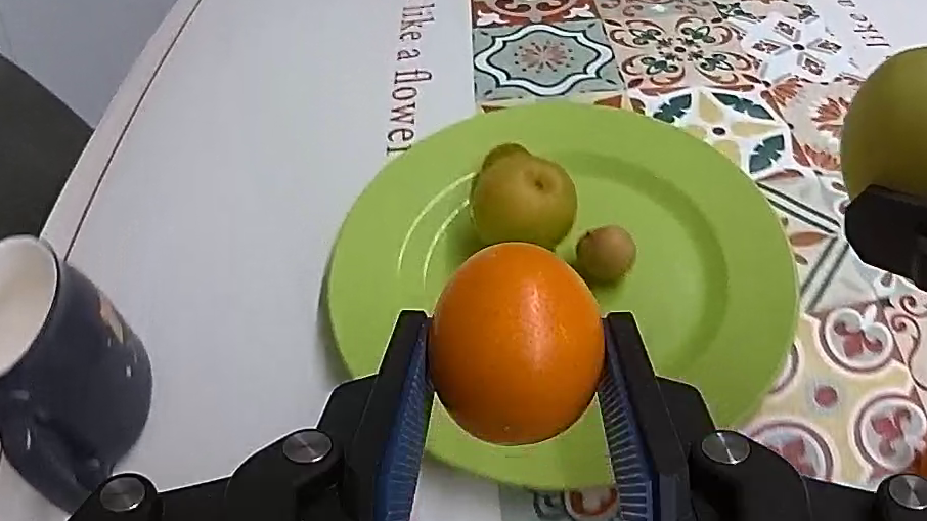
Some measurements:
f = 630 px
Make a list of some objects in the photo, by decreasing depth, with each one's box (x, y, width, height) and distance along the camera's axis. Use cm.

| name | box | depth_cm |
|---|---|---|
| green plate | [326, 102, 472, 387] | 28.4 |
| small brown fruit | [575, 225, 61, 62] | 28.0 |

